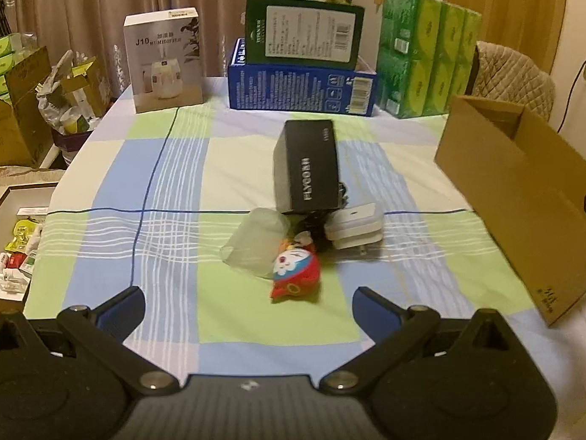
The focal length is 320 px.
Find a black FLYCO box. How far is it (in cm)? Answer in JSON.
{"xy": [304, 155], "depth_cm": 26.4}
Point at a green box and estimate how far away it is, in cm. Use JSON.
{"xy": [290, 27], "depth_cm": 46.5}
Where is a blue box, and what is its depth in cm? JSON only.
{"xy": [254, 86], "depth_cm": 54.3}
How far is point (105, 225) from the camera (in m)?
0.362
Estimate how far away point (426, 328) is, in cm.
7.6
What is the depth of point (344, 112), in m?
0.572
